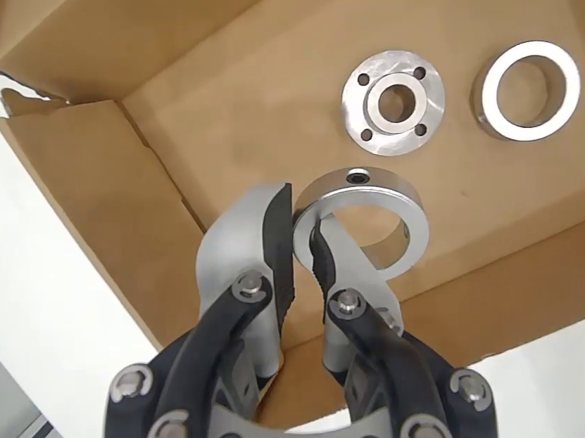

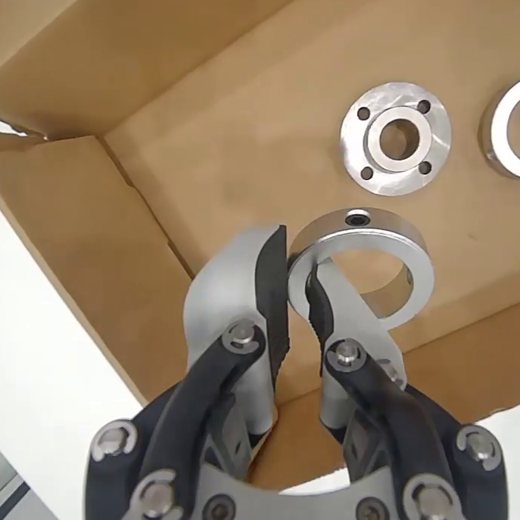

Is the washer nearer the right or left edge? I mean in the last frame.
right
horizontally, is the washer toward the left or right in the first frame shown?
right
